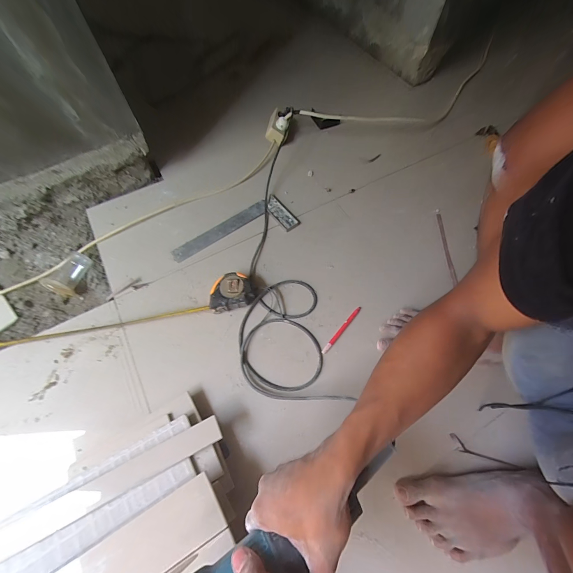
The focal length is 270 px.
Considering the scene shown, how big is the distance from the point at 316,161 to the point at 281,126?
0.190m

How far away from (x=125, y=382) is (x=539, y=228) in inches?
25.56

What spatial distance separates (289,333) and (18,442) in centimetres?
51.6

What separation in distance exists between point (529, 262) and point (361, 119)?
752 millimetres

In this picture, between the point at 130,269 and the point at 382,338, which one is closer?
the point at 382,338

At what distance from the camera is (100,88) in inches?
21.17

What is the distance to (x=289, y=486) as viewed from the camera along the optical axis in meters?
0.282

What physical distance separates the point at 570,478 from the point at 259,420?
0.418 meters

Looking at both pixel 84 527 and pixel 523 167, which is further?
pixel 84 527

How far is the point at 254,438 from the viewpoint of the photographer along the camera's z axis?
1.652 ft

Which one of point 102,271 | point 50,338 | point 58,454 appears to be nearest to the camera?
point 58,454

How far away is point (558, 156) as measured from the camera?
0.253 m

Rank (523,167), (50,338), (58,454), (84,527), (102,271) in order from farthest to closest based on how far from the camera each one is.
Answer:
1. (102,271)
2. (50,338)
3. (58,454)
4. (84,527)
5. (523,167)

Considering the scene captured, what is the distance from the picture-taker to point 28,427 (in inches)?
19.52

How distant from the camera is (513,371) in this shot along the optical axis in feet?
1.403

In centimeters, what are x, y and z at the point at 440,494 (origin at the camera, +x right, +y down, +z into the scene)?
(24.7, 33.5, 44.2)

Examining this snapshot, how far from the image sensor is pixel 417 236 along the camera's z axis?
708 millimetres

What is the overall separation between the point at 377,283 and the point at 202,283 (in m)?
0.406

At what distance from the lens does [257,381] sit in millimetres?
543

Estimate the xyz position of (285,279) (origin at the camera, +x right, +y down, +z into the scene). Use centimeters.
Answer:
(-0.3, -1.7, 64.0)

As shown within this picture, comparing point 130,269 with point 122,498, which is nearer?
point 122,498

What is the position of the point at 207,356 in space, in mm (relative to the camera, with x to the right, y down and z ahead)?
(-163, 144, 566)

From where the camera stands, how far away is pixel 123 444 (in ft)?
1.541
